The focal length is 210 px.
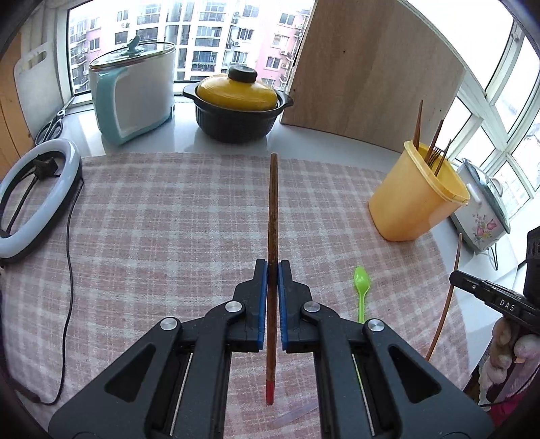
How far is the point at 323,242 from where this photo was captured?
275 millimetres

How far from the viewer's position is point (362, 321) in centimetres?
21.7

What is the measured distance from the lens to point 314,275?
24.4cm

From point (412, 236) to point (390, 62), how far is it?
15.78 inches

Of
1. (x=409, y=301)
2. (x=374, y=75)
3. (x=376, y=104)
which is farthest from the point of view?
(x=376, y=104)

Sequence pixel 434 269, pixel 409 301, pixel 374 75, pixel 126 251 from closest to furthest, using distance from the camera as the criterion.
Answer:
1. pixel 126 251
2. pixel 409 301
3. pixel 434 269
4. pixel 374 75

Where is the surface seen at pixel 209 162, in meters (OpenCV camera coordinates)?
(-0.096, -0.079, 0.307)

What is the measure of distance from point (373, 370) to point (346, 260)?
230mm

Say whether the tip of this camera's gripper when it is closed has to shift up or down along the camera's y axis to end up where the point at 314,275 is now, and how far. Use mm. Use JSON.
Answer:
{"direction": "down", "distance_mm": 41}

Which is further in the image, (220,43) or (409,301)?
(220,43)

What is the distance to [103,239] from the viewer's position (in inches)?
7.55

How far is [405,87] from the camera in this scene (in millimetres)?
386

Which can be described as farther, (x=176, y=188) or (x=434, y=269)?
(x=434, y=269)

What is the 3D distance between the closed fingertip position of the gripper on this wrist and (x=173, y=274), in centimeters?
12.9

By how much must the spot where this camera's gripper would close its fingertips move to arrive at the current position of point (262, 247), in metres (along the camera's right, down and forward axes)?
(-0.010, 0.006, 0.118)

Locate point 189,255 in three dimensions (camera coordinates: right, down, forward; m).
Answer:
(-0.091, 0.047, 0.218)

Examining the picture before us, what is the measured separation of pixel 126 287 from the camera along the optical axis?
173mm

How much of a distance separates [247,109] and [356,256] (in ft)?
0.905

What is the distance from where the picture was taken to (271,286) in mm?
116

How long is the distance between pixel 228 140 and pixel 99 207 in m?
0.238

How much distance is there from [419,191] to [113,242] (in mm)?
395

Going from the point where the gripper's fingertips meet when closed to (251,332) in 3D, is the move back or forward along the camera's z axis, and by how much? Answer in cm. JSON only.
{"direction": "back", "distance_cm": 6.1}

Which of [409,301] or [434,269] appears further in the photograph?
[434,269]

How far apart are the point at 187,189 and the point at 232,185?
66mm

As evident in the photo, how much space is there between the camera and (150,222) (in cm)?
22.5

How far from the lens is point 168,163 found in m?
0.285

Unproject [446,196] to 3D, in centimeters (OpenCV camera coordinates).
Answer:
(22.5, -2.2, 19.6)
